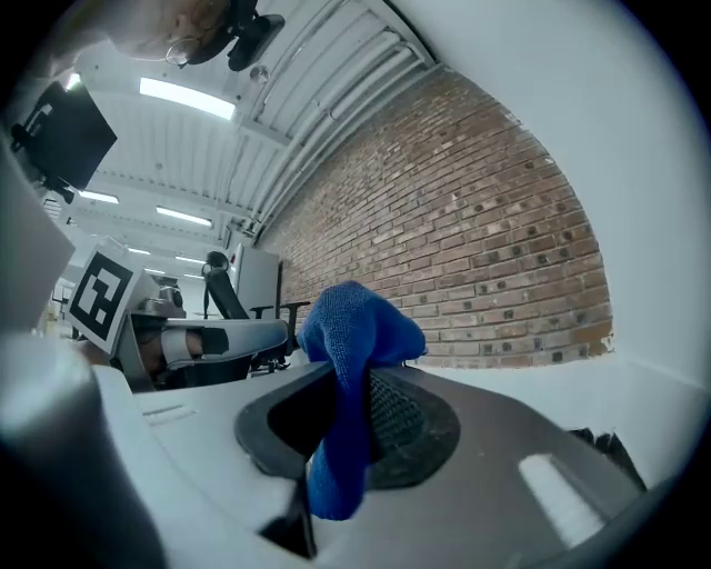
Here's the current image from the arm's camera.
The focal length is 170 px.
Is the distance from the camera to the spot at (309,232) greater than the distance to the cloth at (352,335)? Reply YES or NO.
YES
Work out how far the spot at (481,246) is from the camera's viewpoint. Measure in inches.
The distance between the lens and the spot at (481,246) is 22.9 in.
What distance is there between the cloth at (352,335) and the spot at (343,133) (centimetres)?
From the cloth at (352,335) to the spot at (343,133) it is 207.1 cm.
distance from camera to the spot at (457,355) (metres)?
The spot at (457,355) is at a depth of 0.593 m.
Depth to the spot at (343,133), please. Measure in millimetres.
Looking through the camera, the spot at (343,133) is about 1442 mm away.
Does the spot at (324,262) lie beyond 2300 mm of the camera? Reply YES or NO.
NO
